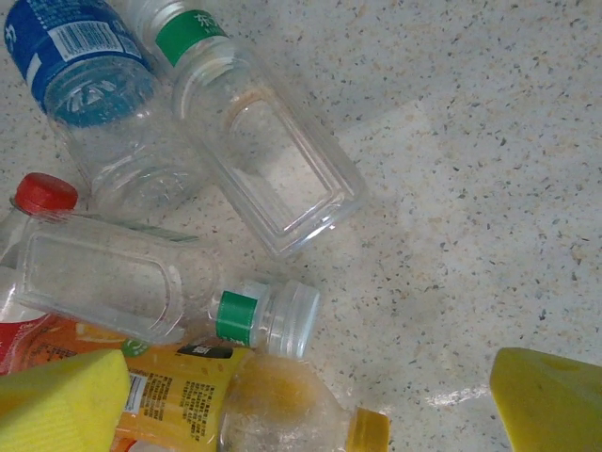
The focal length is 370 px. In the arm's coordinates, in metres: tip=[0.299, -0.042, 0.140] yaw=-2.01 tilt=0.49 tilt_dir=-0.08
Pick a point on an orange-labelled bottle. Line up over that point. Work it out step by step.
Orange-labelled bottle: pixel (179, 400)
Where the gripper would land: (346, 287)
Offset right in the image ≈ -0.078 m
Offset up in the image ≈ -0.049 m
Image right, in the arm's axes = (cos(yaw), sin(yaw)) = (cos(-2.01), sin(-2.01)) = (-0.425, -0.905)
Image up, in the arm's axes = (-sin(yaw), cos(yaw)) = (0.905, -0.425)
Move = offset right × image right + offset up × image up = -0.078 × (-0.425, -0.905) + (-0.049) × (0.905, -0.425) = (-0.011, 0.091) m
Goal = tip + move = (0.299, -0.042) + (-0.011, 0.091) = (0.288, 0.049) m
Distance to move = √((-0.011)² + 0.091²) = 0.092 m
Already lined up (within 0.02 m)? 0.092 ≥ 0.02, so no
